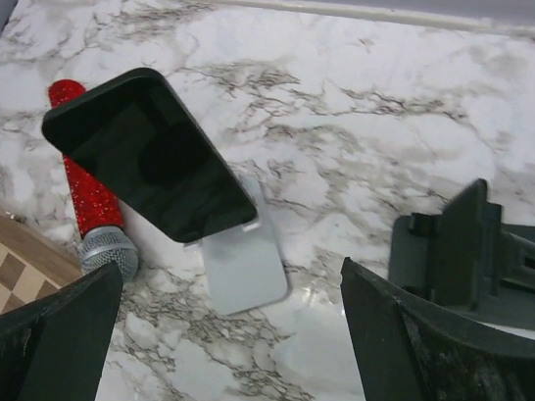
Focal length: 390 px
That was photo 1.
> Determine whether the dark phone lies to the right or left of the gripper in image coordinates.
Left.
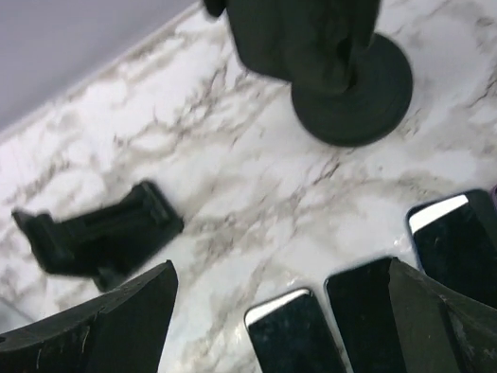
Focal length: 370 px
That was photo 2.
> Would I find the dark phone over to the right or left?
Right.
